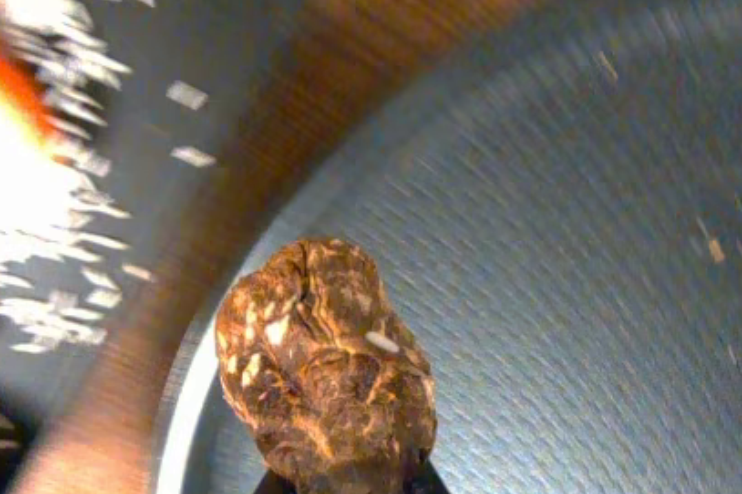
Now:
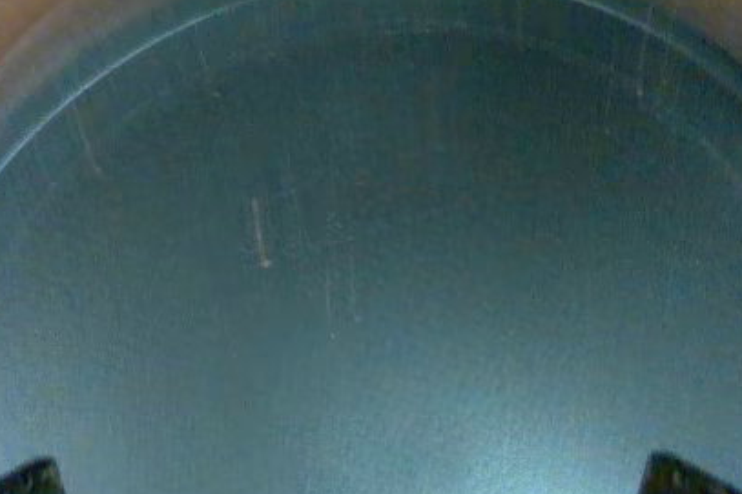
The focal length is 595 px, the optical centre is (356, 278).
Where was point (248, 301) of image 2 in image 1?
[670, 293]
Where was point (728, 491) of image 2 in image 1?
on the gripper
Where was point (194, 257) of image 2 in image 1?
[645, 221]
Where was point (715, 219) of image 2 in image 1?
out of view
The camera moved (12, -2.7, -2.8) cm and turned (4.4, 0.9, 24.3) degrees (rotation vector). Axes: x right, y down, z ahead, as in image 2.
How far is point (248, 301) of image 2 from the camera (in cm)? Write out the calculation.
Match in image 1: (670, 293)
Lens distortion: small
Corrected for the turn = (670, 293) rotated by (-4.4, -0.9, -24.3) degrees = (645, 210)
Disparity in x = 645 - 248 = 397 px
Pixels from centre = 645 - 356 = 289 px
Depth = (focal length * move right - pixels from centre * move ahead) / disparity = (595 * 12 - 289 * (-2.8)) / 397 = (7140 - (-809.2)) / 397 = 7949.2 / 397 = 20.0 cm
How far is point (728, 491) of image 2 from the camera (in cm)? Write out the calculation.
Match in image 1: it moves with the camera, so can't triangulate
Depth: about 7.7 cm
